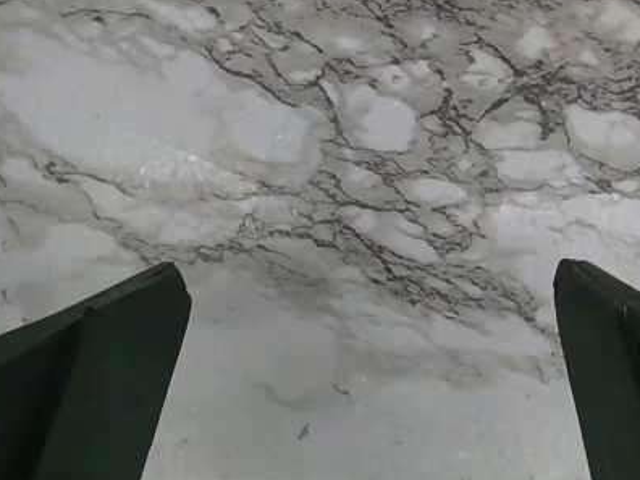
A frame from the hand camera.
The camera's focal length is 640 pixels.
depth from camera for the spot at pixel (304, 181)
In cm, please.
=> ~23.6 centimeters.
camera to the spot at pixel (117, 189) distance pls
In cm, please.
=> ~23.5 centimeters.
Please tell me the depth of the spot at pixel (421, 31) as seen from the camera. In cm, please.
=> ~23.7 centimeters.
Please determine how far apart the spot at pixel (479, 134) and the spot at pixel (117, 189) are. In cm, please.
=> ~13.5 centimeters.
